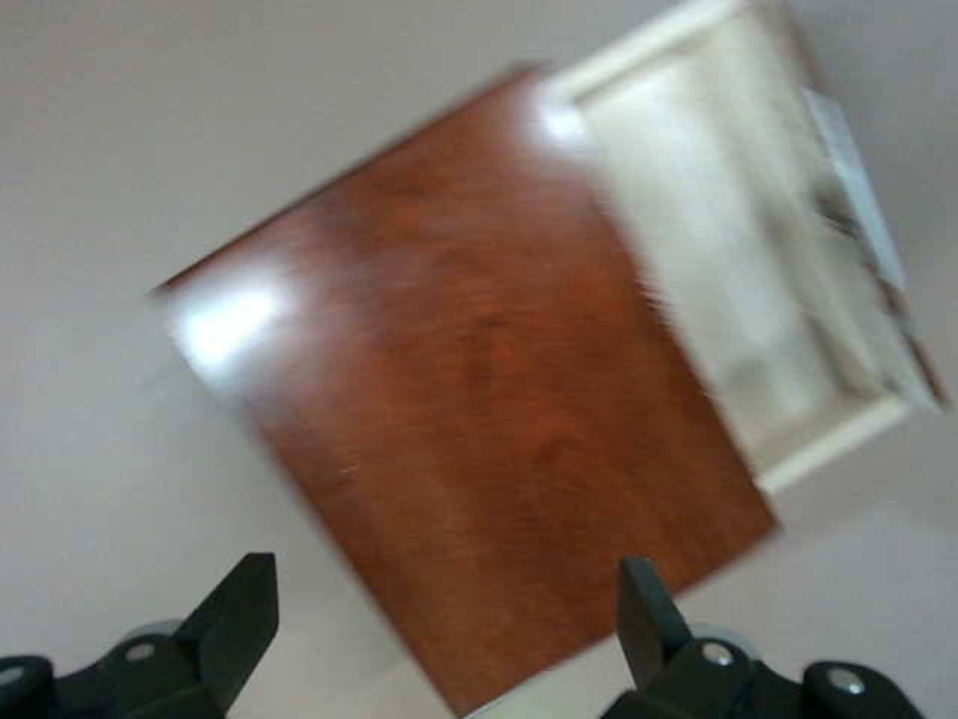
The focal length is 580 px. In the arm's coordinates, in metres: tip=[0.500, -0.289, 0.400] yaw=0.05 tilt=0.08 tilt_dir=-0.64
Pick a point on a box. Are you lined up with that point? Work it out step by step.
Box: at (479, 450)
Spot straight below the gripper: (447, 423)
Error right in the image ≈ 0.019 m
Error up in the image ≈ -0.018 m
Image right, in the arm's axes = (cos(yaw), sin(yaw)) = (cos(0.05), sin(0.05)) = (0.999, 0.050)
Image up, in the arm's axes = (-sin(yaw), cos(yaw)) = (-0.050, 0.999)
Move = error right · image right + error up · image up = 0.019 · (0.999, 0.050) + (-0.018) · (-0.050, 0.999) = (0.020, -0.017) m
New position = tip + move = (0.500, -0.289) + (0.020, -0.017) = (0.520, -0.306) m
Distance to move = √(0.020² + (-0.017)²) = 0.026 m
Lined up (within 0.02 m)? 0.026 ≥ 0.02, so no
